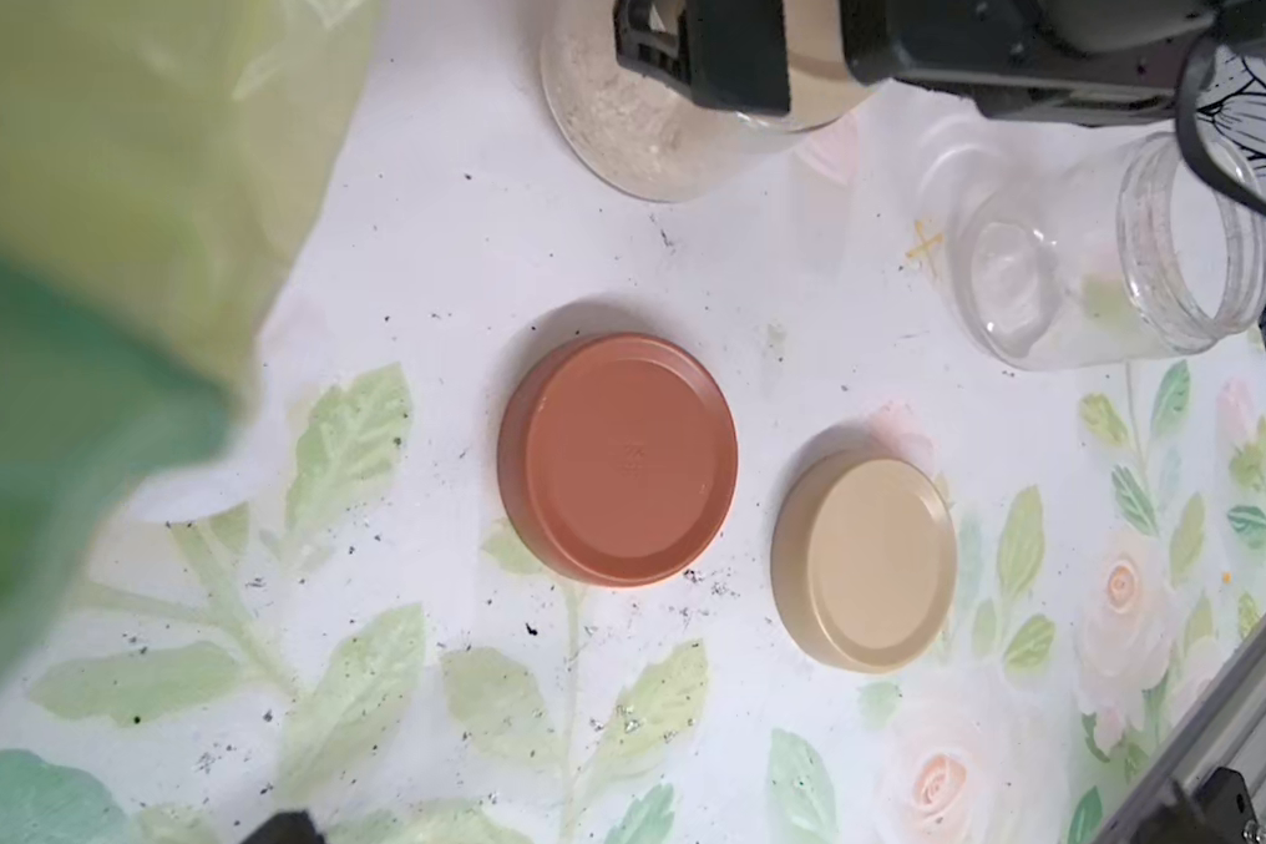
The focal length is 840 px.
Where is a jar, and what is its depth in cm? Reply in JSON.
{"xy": [1104, 263], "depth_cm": 32.8}
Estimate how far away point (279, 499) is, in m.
0.245
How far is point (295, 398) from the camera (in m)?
0.249
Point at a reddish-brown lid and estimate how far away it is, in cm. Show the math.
Position in the image: (613, 424)
Edge pixels: (499, 460), (737, 460)
Span in pixels = 737 − 499 = 238 px
Actual span ≈ 8.3 cm
Depth = focal length × actual span ÷ span in pixels = 840 × 8.3 ÷ 238 = 29.3 cm
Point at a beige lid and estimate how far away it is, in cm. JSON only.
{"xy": [862, 564], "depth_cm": 33.1}
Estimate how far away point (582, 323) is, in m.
0.295
